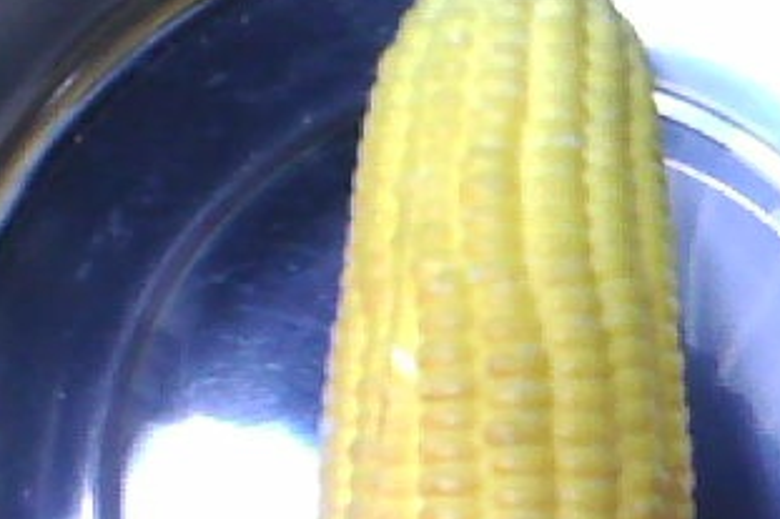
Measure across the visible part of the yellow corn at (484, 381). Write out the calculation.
True size ≈ 4.6 cm
Opposite edges: (329, 381), (683, 381)
Size in the image = 683 − 329 = 354 px
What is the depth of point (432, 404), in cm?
14.8
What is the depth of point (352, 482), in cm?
15.1
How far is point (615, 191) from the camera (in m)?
0.16
